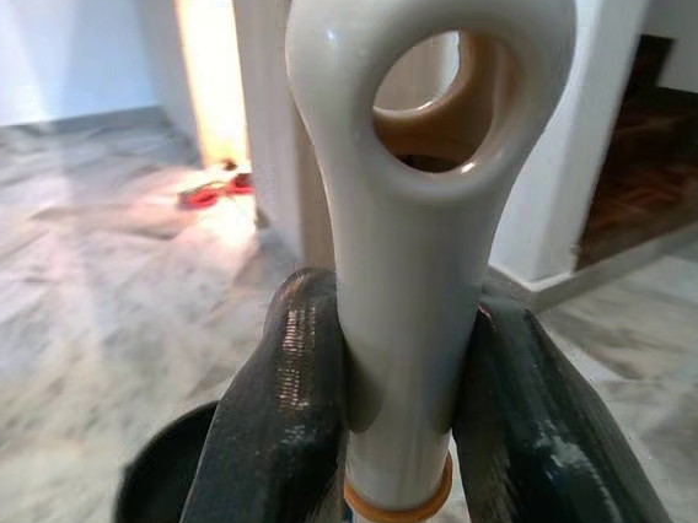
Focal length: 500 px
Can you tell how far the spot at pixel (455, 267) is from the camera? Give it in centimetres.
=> 6 centimeters
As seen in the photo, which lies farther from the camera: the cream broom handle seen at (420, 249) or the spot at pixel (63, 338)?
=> the spot at pixel (63, 338)
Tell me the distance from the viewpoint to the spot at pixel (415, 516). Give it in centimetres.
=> 10 centimeters
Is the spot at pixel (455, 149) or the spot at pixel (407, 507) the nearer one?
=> the spot at pixel (455, 149)
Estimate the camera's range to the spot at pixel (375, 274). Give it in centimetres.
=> 6 centimeters
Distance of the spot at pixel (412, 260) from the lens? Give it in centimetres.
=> 6 centimeters
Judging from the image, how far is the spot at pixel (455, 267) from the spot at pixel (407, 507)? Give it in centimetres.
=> 6 centimeters
